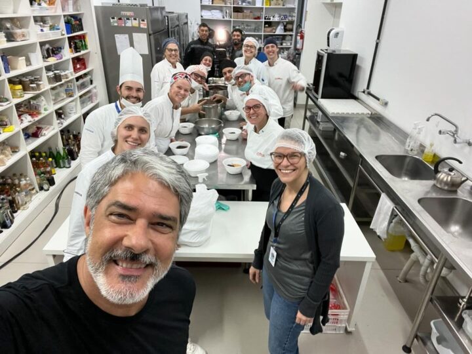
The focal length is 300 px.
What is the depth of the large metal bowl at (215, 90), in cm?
415.6
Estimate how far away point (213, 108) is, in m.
3.582
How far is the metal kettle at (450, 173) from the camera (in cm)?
218.9
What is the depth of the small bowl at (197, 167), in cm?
245.7
